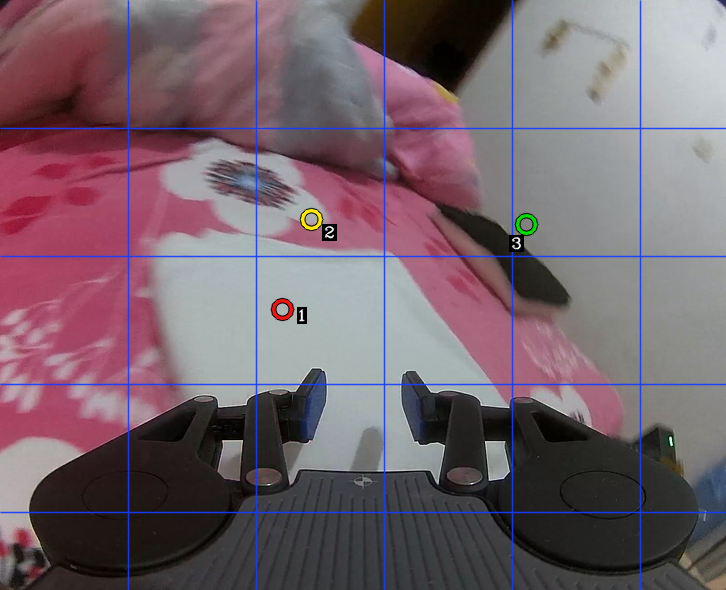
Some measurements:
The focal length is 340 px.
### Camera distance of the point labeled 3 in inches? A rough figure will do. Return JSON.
{"answer_in": 56}

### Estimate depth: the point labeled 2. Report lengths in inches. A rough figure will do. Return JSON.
{"answer_in": 18}

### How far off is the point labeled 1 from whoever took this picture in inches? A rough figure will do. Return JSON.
{"answer_in": 9}

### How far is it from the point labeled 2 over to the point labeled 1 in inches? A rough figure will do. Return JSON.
{"answer_in": 9}

